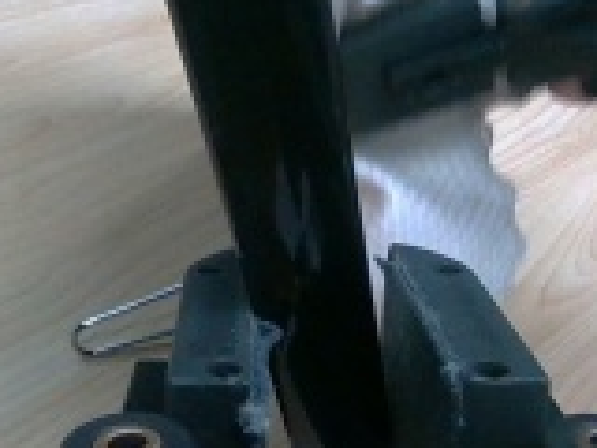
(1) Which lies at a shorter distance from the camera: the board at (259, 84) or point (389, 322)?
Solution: the board at (259, 84)
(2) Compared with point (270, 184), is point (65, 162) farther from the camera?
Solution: yes
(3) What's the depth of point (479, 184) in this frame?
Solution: roughly 19.1 cm
